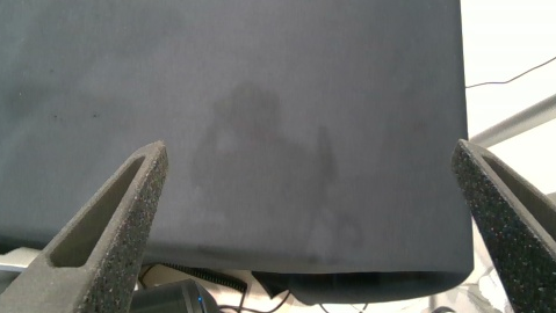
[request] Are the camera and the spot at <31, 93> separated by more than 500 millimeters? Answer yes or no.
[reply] no
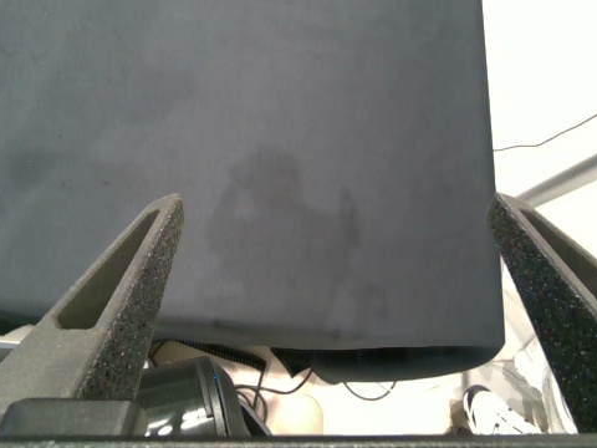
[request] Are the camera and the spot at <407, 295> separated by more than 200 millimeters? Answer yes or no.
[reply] yes
